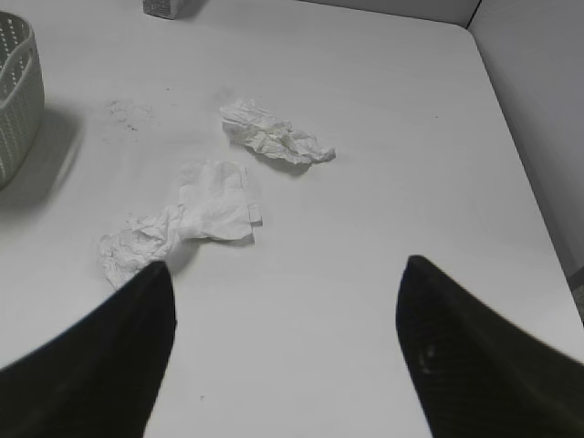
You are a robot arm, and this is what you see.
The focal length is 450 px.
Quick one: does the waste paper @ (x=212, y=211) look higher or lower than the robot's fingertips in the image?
The waste paper @ (x=212, y=211) is higher in the image.
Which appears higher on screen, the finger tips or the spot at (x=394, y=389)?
In the image, the finger tips appear higher than the spot at (x=394, y=389).
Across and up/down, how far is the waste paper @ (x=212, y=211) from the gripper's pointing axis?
Move 0.061 meters to the left and 0.090 meters down.
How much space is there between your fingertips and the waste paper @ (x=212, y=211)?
It's 0.267 meters.
